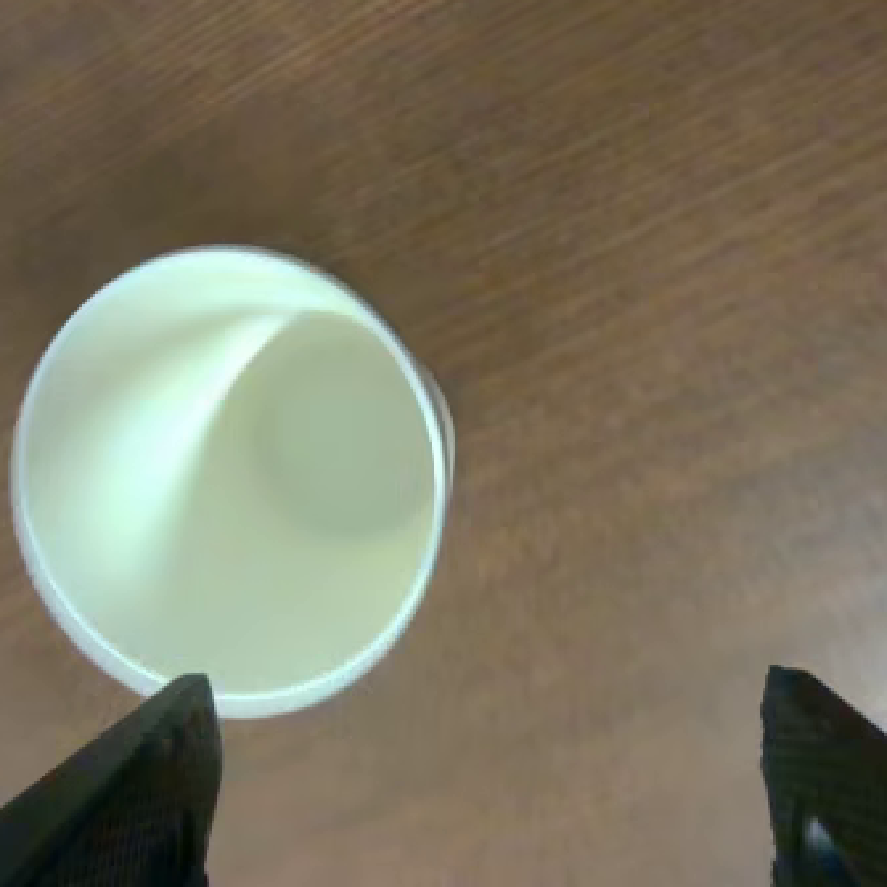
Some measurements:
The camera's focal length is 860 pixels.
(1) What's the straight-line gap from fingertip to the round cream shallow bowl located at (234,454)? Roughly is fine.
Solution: ~14 cm
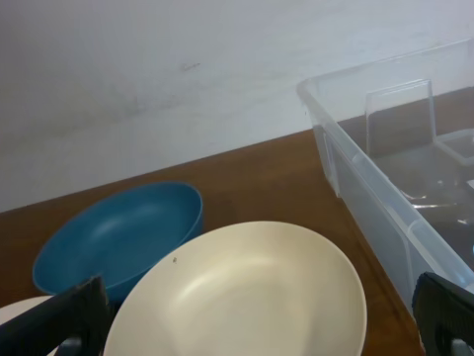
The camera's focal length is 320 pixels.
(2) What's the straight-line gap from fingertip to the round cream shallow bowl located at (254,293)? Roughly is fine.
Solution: ~23 cm
